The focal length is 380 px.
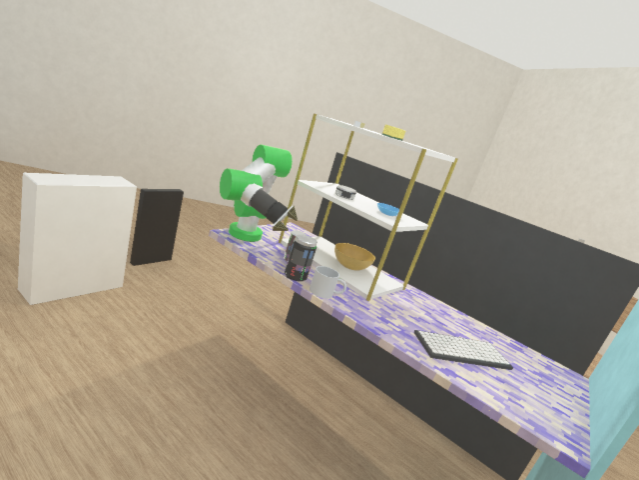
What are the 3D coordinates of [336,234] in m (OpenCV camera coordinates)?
(0.099, -0.031, 2.152)

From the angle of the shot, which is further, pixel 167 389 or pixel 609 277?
pixel 167 389

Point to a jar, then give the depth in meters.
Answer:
(301, 257), 1.332 meters

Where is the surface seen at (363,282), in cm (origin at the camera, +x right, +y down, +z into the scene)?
(17.5, 16.8, 149.4)

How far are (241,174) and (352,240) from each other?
3.040ft

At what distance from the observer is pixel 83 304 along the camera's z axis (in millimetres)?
2031

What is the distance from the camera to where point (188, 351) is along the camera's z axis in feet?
6.328

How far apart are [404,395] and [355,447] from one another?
45.2cm

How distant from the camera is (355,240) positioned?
6.838 feet

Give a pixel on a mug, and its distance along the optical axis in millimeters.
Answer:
(325, 283), 1287 millimeters

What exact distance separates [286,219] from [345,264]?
331 mm

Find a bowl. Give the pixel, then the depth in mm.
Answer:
(353, 253), 1681 mm

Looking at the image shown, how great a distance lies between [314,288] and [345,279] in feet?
0.667

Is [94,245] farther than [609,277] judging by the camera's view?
Yes

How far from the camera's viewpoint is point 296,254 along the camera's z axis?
4.381 ft

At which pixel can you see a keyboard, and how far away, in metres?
(461,350), 1.208 metres

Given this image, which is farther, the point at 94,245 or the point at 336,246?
the point at 94,245

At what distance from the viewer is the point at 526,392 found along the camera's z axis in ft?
3.673

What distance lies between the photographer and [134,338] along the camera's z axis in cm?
190.3

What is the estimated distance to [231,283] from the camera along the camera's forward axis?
271.7 cm

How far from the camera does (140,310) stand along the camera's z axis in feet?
6.974
